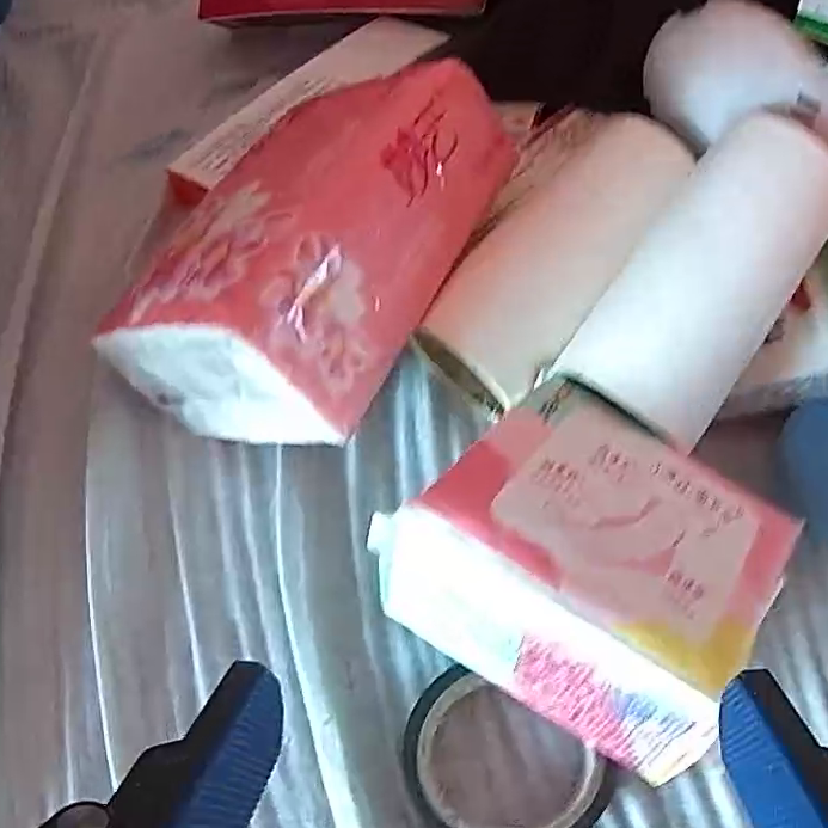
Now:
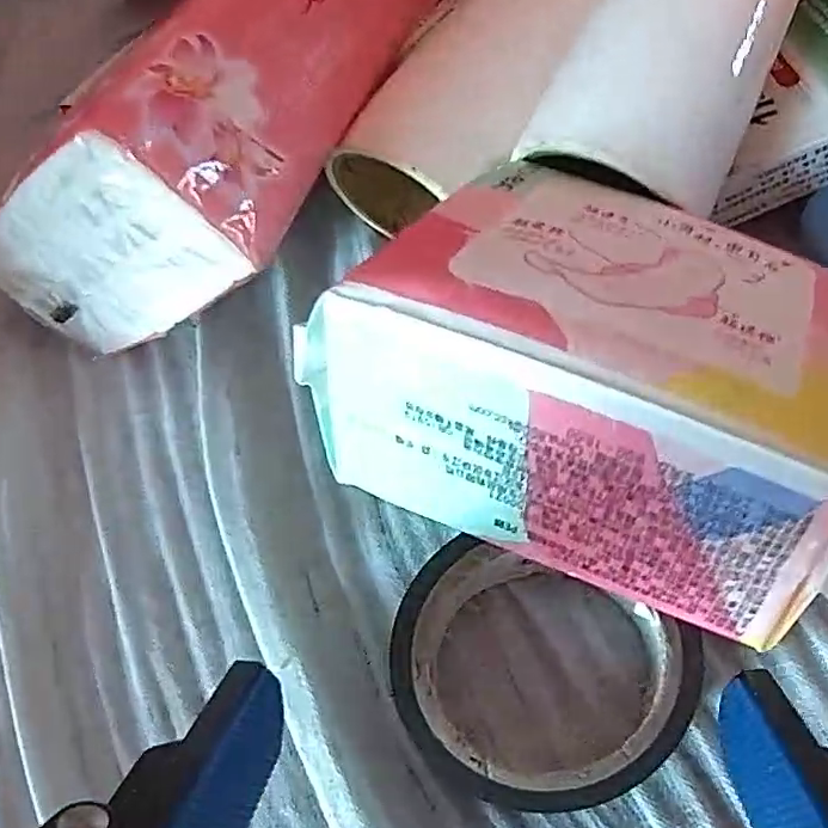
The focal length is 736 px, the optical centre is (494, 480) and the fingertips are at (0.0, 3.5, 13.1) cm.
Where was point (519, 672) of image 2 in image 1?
[490, 756]
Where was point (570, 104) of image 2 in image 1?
[608, 335]
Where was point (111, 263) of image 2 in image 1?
[223, 396]
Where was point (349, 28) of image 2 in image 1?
[442, 217]
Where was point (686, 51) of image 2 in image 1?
[712, 297]
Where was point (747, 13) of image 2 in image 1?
[771, 265]
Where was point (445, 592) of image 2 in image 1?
[449, 695]
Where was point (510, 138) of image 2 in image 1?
[558, 344]
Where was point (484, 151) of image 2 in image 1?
[536, 350]
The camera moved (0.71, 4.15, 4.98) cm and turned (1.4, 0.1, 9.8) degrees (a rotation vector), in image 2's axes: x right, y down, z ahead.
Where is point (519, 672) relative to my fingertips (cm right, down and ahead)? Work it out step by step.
In image 1: (490, 756)
Lens distortion: too large to triangulate
Depth ≈ 13.8 cm
Right of the camera = (x - centre x) * depth / focal length = (519 - 494) * 13.8 / 736 = 0.5 cm
Down from the camera = (y - centre y) * depth / focal length = (672 - 480) * 13.8 / 736 = 3.6 cm
Offset = (right, down, depth) - fingertips = (0.5, 3.6, 13.8) - (0.0, 3.5, 13.1) = (0.5, 0.1, 0.7) cm
Between the fingers? maybe
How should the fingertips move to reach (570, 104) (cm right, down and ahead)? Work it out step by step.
In image 1: (608, 335)
Lens distortion: too large to triangulate
Depth ≈ 13.8 cm
Right of the camera ≈ 1.6 cm
Down from the camera ≈ -7.8 cm
Offset = (right, down, depth) - fingertips = (1.6, -7.8, 13.8) - (0.0, 3.5, 13.1) = (1.6, -11.3, 0.7) cm
Between the fingers? no
